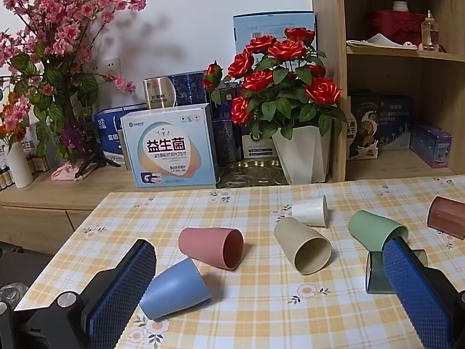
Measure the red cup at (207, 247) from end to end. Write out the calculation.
Physical span ≈ 11.8 cm
Edge pixels: (178, 245), (243, 250)
Span in the image = √((243 − 178)² + (250 − 245)²) = 65 px
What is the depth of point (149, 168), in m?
0.823
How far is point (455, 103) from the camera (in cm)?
74.3
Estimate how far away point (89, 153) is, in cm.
98.9
